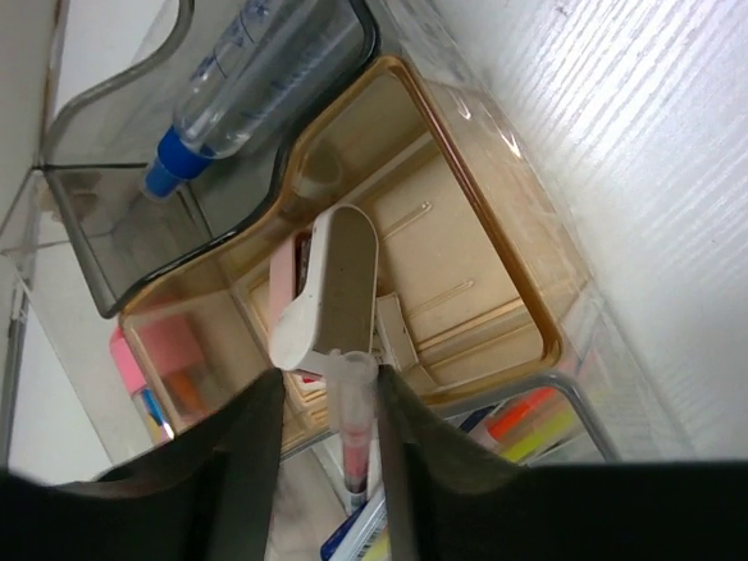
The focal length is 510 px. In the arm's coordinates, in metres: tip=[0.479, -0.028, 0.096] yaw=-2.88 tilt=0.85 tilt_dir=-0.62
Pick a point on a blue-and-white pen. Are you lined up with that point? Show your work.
Blue-and-white pen: pixel (369, 524)
Spot straight below the gripper: (428, 327)
Offset right in the picture: about -0.002 m
Offset up in the picture: about -0.067 m
Picture right, in the arm's axes = (cos(yaw), sin(yaw)) = (cos(-2.88), sin(-2.88)) = (-0.966, -0.259)
Picture up, in the arm's axes = (-sin(yaw), cos(yaw)) = (0.259, -0.966)
Move = offset right * picture right + offset up * picture up = -0.002 * (-0.966, -0.259) + (-0.067) * (0.259, -0.966) = (-0.015, 0.065) m
Goal = tip + move = (0.479, -0.028) + (-0.015, 0.065) = (0.464, 0.037) m
Length of the move = sqrt((-0.015)^2 + 0.065^2) = 0.067 m
Lined up (within 0.02 m)? 0.067 >= 0.02, so no
